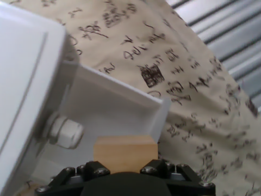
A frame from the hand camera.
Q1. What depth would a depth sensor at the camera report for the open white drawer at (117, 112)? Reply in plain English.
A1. The z-distance from the camera to the open white drawer at (117, 112) is 40.2cm.

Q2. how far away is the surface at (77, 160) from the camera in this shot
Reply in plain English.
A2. The surface at (77, 160) lies at roughly 38.9cm from the camera.

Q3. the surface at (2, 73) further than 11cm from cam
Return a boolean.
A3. True

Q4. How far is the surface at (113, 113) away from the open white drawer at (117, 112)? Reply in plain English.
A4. A string stretched from the surface at (113, 113) to the open white drawer at (117, 112) would measure 0.7cm.

